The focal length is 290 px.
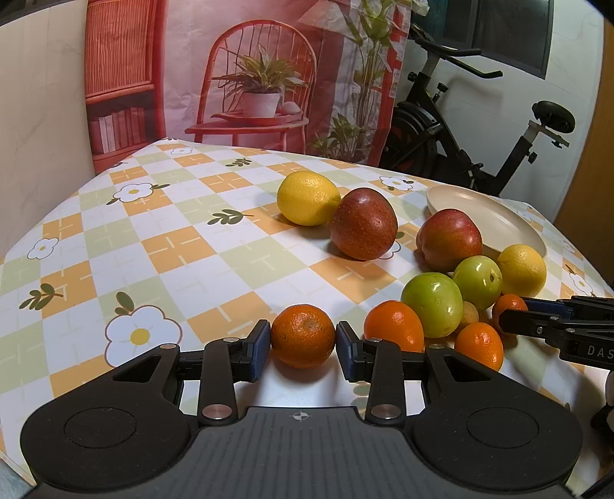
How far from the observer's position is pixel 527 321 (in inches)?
6.36

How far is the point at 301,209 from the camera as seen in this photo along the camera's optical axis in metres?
0.27

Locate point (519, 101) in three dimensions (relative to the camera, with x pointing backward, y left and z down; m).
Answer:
(-0.959, -1.093, -0.789)

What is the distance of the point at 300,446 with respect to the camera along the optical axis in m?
0.05

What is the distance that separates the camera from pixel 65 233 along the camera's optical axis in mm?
235

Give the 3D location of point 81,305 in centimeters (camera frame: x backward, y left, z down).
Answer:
(-17.3, 17.0, 3.6)

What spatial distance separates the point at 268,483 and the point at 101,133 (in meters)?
0.81

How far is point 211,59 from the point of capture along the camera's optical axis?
2.075 ft

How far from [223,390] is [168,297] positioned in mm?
149

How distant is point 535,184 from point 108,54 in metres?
1.78

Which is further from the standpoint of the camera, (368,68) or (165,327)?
(368,68)

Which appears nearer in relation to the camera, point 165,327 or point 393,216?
point 165,327

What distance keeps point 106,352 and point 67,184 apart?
34.76 inches

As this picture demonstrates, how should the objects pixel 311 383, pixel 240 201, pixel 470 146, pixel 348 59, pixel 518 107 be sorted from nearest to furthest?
pixel 311 383 < pixel 240 201 < pixel 348 59 < pixel 518 107 < pixel 470 146

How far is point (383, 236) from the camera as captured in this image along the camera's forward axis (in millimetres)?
229

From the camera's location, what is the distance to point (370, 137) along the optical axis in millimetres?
1234

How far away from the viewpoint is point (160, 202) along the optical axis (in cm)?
30.6
